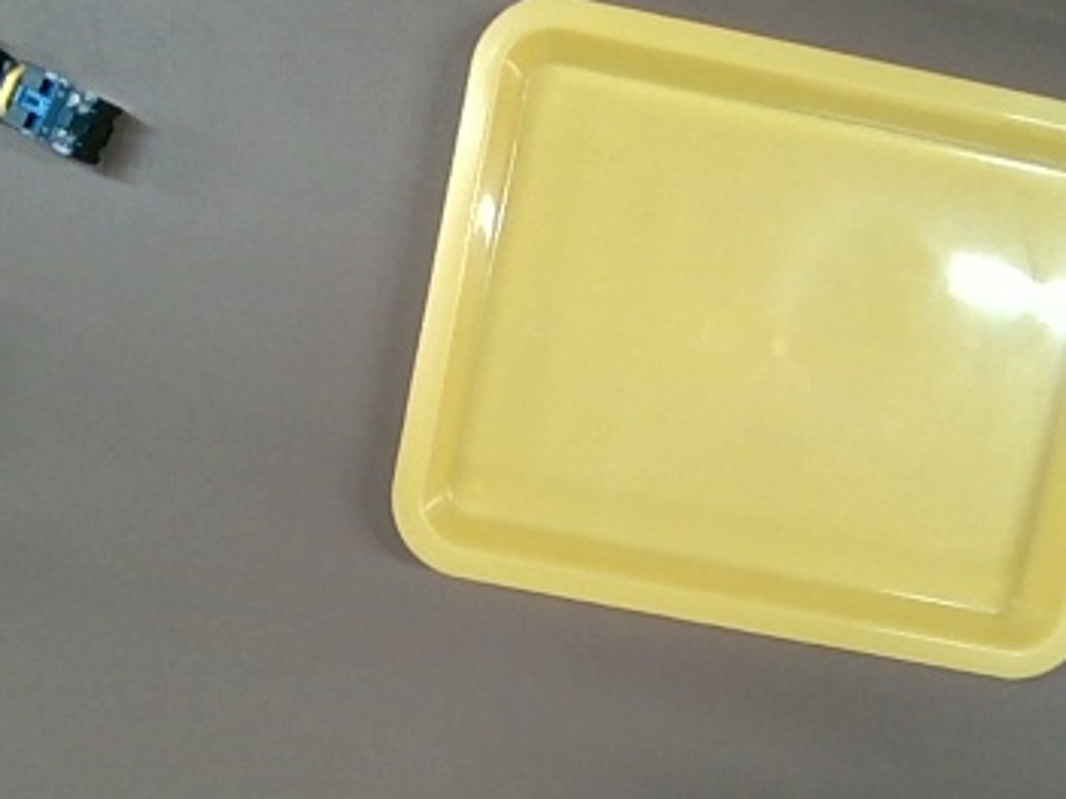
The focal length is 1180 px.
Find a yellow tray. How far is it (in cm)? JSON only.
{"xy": [794, 329], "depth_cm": 55.8}
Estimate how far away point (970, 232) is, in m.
0.555
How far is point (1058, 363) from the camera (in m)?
0.563
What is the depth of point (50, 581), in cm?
56.4
